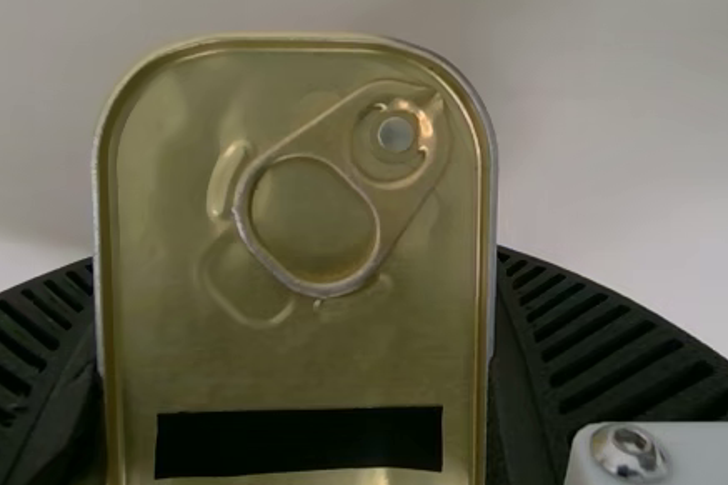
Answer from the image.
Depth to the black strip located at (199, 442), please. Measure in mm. 91 millimeters.
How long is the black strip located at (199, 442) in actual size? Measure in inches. 1.6 inches.
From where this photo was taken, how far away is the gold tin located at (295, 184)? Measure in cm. 9.0 centimeters.
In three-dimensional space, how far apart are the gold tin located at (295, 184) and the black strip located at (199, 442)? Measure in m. 0.039 meters.
